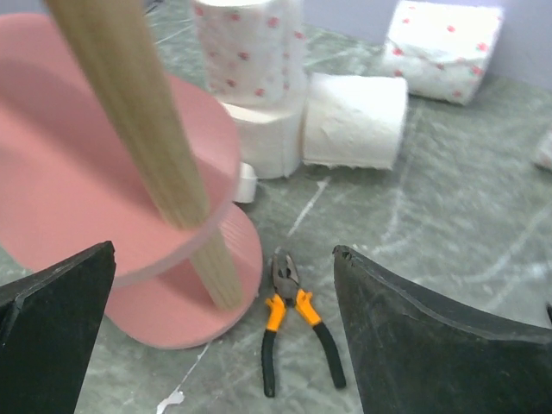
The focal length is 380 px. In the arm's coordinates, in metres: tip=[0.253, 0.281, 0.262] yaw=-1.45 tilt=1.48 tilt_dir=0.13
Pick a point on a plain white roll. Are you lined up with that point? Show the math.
Plain white roll: pixel (356, 103)
Spot straight below the gripper: (271, 373)
Error right in the picture ~ 0.112 m
Error up in the picture ~ 0.247 m
Picture right, in the arm's axes = (cos(yaw), sin(yaw)) = (cos(-1.45), sin(-1.45)) = (0.121, -0.993)
Picture up, in the arm's axes = (-sin(yaw), cos(yaw)) = (0.993, 0.121)
Move = error right * picture right + error up * picture up = 0.112 * (0.121, -0.993) + 0.247 * (0.993, 0.121) = (0.259, -0.081) m
Goal = tip + move = (0.253, 0.281) + (0.259, -0.081) = (0.512, 0.200) m
Distance to move = sqrt(0.259**2 + (-0.081)**2) = 0.271 m
Lined up (within 0.02 m)? 0.271 >= 0.02, so no
